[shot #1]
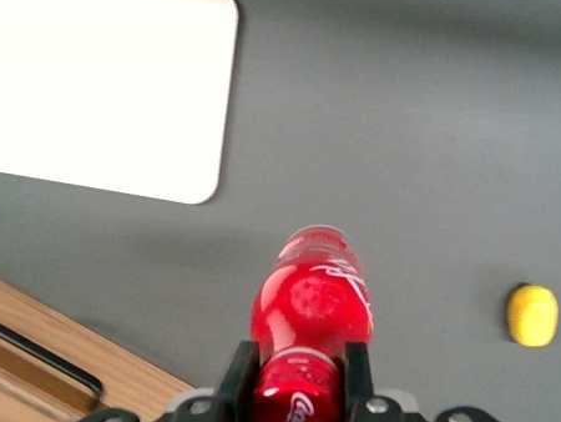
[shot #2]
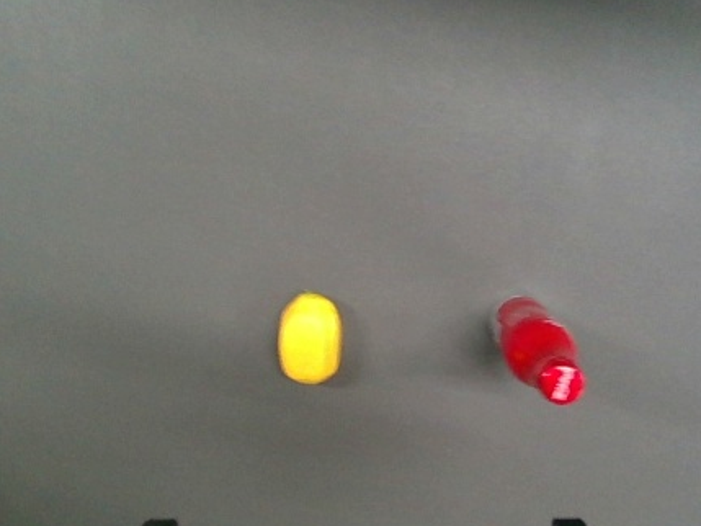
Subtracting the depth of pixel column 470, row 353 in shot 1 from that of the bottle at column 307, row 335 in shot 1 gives -18.2in.
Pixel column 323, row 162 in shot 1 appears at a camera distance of 23.7in.
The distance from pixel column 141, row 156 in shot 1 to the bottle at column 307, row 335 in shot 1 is 20.3in.
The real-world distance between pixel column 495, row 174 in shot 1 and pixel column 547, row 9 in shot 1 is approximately 8.0in.
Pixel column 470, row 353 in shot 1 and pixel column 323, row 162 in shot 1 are 12.7in apart.
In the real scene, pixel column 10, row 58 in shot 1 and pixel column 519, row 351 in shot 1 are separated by 29.8in, point to point.
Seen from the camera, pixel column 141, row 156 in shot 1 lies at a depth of 24.7in.
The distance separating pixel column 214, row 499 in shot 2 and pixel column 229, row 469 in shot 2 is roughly 1.4in.
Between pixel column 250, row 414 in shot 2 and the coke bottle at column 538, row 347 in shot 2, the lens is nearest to the coke bottle at column 538, row 347 in shot 2.
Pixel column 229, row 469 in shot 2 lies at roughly 23.6in from the camera.
